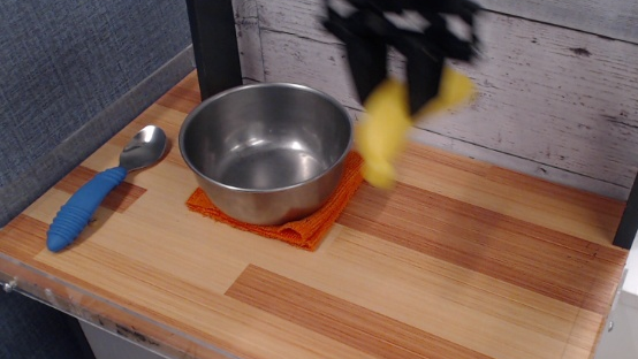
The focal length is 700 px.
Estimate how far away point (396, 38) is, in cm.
37.8
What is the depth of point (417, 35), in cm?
37.3
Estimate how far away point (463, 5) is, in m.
0.351
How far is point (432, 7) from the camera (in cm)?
35.3
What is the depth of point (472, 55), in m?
0.355
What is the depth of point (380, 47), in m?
0.389
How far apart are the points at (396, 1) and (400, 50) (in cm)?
3.1
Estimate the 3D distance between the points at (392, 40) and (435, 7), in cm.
3.6
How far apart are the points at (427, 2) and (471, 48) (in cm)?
3.3
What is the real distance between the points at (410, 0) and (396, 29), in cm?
2.6
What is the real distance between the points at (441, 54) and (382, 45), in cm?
3.8
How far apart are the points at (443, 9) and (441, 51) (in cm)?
2.3
